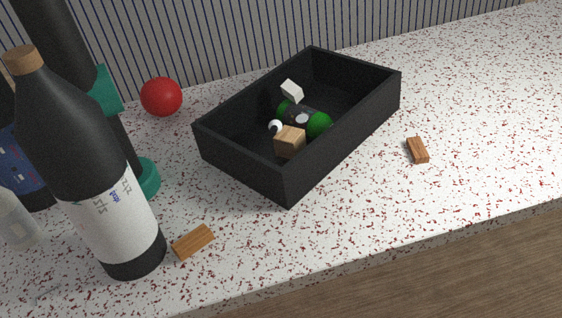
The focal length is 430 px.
Q1. What's the camera's distance to the block at pixel (192, 242)? Use a full sentence.
A1. From the viewpoint of this photo, the block at pixel (192, 242) is 58.5 centimetres away.

Q2. Distance from the block at pixel (192, 242) to the bottle at pixel (83, 167)? Reply in plain English.
A2. Straight-line distance, the bottle at pixel (83, 167) to the block at pixel (192, 242): 19.2 centimetres.

Q3. I need to know which is nearer the camera, the bottle at pixel (83, 167) or the spot at pixel (414, 24). Use a full sentence.
A3. Between the spot at pixel (414, 24) and the bottle at pixel (83, 167), the nearer to the camera turns out to be the bottle at pixel (83, 167).

Q4. How much distance separates the camera from the spot at pixel (116, 278)? Use a full sentence.
A4. The spot at pixel (116, 278) appears at a camera distance of 57.2 centimetres.

Q5. nearer the camera? the spot at pixel (217, 155) or the spot at pixel (126, 161)
Use a full sentence.
A5. Between the spot at pixel (217, 155) and the spot at pixel (126, 161), the one more in the foreground is the spot at pixel (126, 161).

Q6. Farther one, the spot at pixel (75, 51) or the spot at pixel (20, 30)? Use a full sentence.
A6. In terms of distance to the camera, between the spot at pixel (75, 51) and the spot at pixel (20, 30) the larger belongs to the spot at pixel (20, 30).

